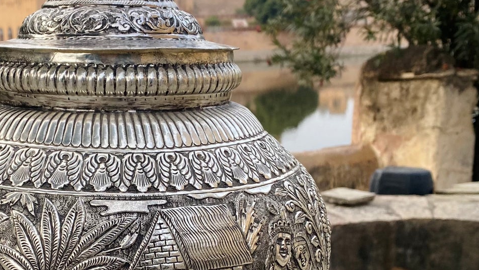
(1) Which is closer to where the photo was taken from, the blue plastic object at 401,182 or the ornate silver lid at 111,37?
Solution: ornate silver lid
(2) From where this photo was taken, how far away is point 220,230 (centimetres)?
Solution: 50.6
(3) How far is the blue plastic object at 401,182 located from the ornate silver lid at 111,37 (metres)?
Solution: 1.272
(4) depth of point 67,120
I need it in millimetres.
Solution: 532
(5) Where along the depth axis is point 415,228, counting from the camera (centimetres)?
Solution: 150.3
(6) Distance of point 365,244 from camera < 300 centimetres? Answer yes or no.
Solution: yes
